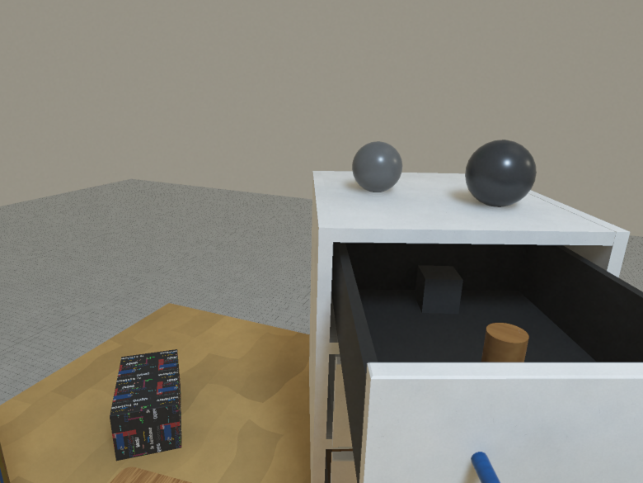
Q: Estimate how far from the lens the box located at (147, 405) is. A rough figure will do. Spell it out.
A: Fifty-five centimetres.
Q: Estimate how far from the lens the ball located at (377, 167) is. A rough figure will do. Spell it out.
A: Forty-seven centimetres.
Q: Estimate how far from the lens the surface at (148, 371) is. A rough figure will do. Spell it out.
A: Sixty-two centimetres.
Q: Estimate how far from the lens the surface at (186, 378) is. A rough figure will do. Spell it out.
A: Seventy-one centimetres.
Q: Estimate how far from the lens the surface at (330, 267) is. A rough figure will do. Spell it out.
A: Thirty-seven centimetres.
Q: Estimate how far from the lens the surface at (615, 352) is. A rough figure will do. Spell it out.
A: Thirty-five centimetres.
Q: What's the depth to the surface at (170, 429)? A rough figure will do. Spell it out.
A: Fifty-six centimetres.
Q: Where along the depth axis is the surface at (340, 475), counting from the camera? A rough figure will do. Spell it out.
A: Forty-three centimetres.
